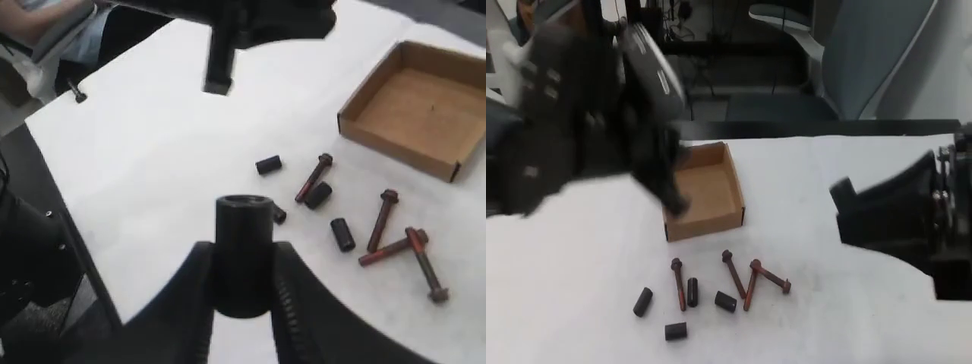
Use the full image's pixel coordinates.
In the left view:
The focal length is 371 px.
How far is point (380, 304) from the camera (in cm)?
38.0
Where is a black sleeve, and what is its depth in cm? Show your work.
Position in the image: (243, 228)
Edge pixels: (241, 317), (242, 195)
Apparent span = √((242 − 241)² + (317 − 195)²) = 122 px
Actual span ≈ 3.6 cm
Depth = focal length × actual span / apparent span = 371 × 3.6 / 122 = 10.9 cm
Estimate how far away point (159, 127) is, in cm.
61.7
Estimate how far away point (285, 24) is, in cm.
28.4
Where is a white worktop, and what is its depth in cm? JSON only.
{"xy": [153, 151], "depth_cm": 58.8}
